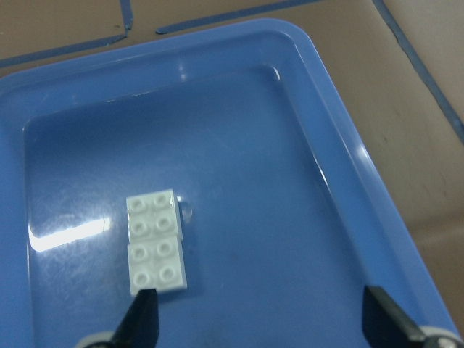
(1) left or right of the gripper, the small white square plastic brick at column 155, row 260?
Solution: left
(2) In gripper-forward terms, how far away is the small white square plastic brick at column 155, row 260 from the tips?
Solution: 50 mm
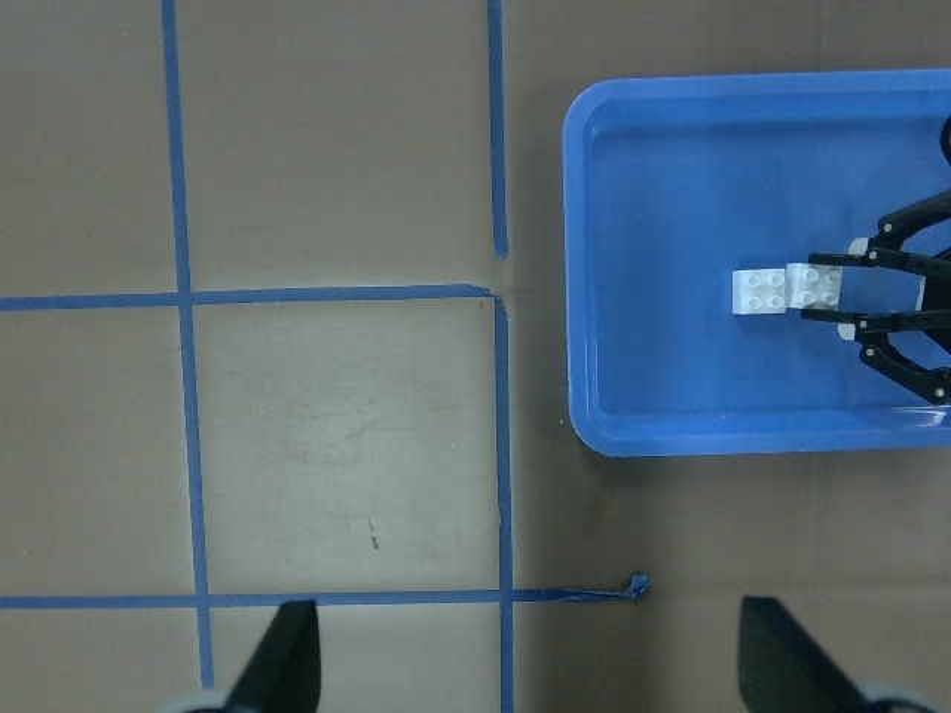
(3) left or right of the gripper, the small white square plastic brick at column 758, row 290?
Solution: right
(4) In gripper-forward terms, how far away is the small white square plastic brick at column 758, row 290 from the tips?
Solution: 348 mm
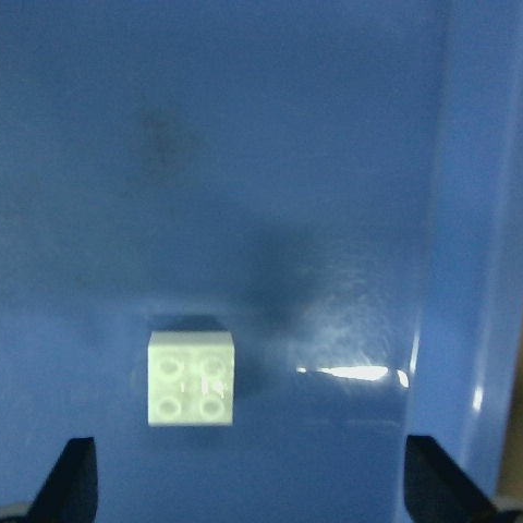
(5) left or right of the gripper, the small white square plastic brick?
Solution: left
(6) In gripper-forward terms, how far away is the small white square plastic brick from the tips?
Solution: 35 mm
